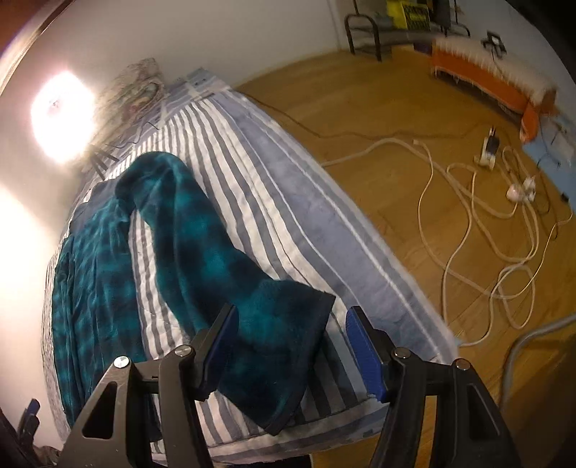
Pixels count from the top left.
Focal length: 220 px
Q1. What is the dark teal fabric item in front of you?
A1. A piece of clothing

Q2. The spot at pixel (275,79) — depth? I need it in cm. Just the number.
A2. 124.3

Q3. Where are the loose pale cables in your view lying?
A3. They are lying on the brown floor.

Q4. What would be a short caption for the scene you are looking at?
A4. Robot gripper above clothing on a bed

